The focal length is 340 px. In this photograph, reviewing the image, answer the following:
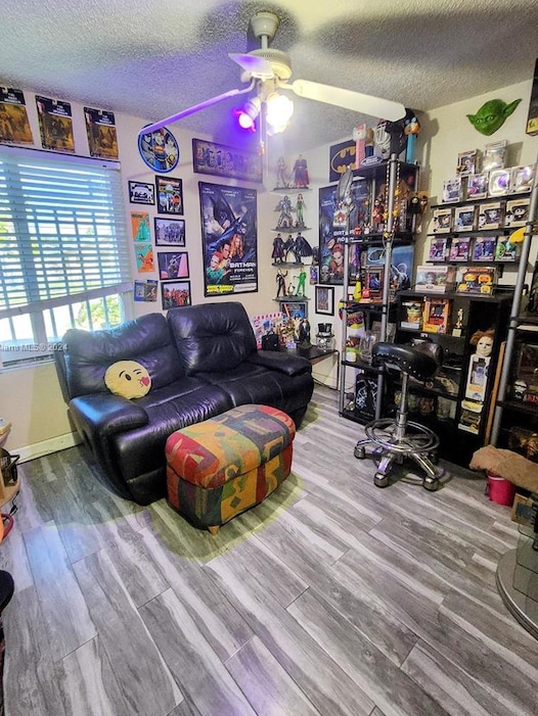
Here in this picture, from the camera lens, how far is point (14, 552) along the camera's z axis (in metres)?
1.72

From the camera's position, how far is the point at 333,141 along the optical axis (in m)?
3.08

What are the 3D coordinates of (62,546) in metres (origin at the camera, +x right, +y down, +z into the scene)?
(-1.07, 0.97, 1.75)

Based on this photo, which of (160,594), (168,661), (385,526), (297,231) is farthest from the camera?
(297,231)

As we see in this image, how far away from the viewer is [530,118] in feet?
5.81

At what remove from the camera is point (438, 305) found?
7.73 feet

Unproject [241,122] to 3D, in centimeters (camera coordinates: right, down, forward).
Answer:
(-15, -127, 175)

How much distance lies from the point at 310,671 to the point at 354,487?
1060 mm

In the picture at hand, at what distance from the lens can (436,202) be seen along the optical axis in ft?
8.36

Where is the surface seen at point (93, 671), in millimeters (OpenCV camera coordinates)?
(-627, 1115, 1222)

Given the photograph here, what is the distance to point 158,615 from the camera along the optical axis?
1411 millimetres

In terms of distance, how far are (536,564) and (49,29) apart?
3.33 metres

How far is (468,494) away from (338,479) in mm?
780

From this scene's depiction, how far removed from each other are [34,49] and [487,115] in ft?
8.70

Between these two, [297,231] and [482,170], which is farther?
[297,231]

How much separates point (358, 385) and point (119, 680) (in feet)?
7.79

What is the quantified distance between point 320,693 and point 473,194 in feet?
9.11

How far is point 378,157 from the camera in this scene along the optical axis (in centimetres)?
241

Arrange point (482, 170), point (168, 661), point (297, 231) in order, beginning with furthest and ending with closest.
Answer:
point (297, 231), point (482, 170), point (168, 661)

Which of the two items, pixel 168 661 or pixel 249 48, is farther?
pixel 249 48

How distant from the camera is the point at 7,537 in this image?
1803 mm

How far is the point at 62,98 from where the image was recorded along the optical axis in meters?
2.22

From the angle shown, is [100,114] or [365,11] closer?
[365,11]
